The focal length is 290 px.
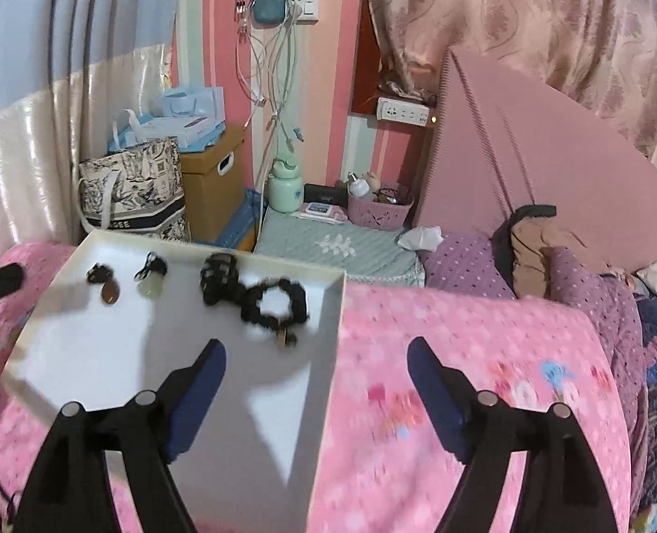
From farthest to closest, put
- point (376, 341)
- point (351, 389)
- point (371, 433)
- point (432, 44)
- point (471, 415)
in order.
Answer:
1. point (432, 44)
2. point (376, 341)
3. point (351, 389)
4. point (371, 433)
5. point (471, 415)

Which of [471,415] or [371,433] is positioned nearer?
[471,415]

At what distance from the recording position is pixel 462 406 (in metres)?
0.07

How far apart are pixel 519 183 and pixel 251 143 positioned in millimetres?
834

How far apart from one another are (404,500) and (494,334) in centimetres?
19.5

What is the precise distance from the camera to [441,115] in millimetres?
616

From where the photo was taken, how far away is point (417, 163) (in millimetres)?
846

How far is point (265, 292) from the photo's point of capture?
28.2cm

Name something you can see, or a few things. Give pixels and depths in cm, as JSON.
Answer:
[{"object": "cardboard box", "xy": [212, 181], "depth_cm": 67.1}, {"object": "black scrunchie", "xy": [275, 304], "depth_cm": 27.9}, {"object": "white shallow tray", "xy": [328, 376], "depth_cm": 20.8}, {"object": "green bottle", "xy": [286, 188], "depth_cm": 82.6}, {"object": "pink basket", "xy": [379, 211], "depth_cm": 82.0}, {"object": "patterned tote bag", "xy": [137, 190], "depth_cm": 47.2}]

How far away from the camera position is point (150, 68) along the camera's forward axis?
59.7 cm

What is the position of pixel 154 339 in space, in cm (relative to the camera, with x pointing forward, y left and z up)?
(23.4, 16.8, -7.2)

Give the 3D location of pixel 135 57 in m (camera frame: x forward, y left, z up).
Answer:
(0.515, 0.549, 0.606)

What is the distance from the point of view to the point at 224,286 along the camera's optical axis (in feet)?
0.86

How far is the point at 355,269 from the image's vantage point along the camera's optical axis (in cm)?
74.2

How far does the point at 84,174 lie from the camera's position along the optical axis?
1.369 ft

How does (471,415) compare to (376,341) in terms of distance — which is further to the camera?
(376,341)

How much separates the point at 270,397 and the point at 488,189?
782 millimetres

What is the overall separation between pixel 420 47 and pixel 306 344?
0.82 meters
